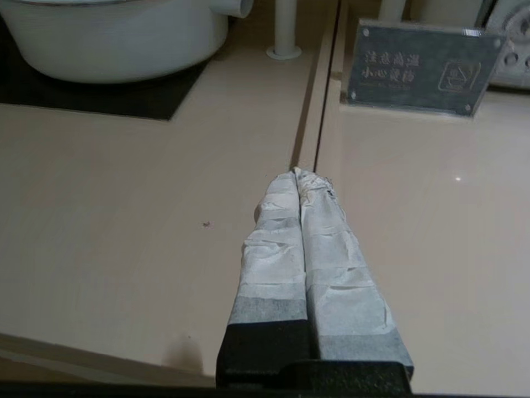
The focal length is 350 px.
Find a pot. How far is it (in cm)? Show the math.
Location: (104, 42)
Edges: (15, 41), (223, 41)
Apparent size = 223 - 15 = 208 px
Physical size ≈ 27.6 cm
Depth = focal length × physical size / apparent size = 350 × 27.6 / 208 = 46.4 cm
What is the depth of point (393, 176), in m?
0.371
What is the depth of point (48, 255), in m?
0.306
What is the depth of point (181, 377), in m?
0.237
